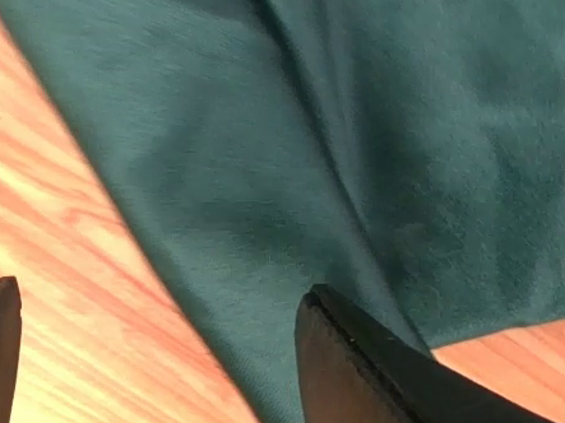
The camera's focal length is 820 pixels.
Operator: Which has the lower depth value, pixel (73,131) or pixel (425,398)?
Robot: pixel (425,398)
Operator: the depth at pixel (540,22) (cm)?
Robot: 17.6cm
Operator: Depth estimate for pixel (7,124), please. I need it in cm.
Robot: 18.9cm
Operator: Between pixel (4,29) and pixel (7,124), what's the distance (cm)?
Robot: 2.3cm
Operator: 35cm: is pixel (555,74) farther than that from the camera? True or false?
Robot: false
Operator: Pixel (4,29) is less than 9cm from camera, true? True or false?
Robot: false
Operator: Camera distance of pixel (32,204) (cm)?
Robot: 19.8cm
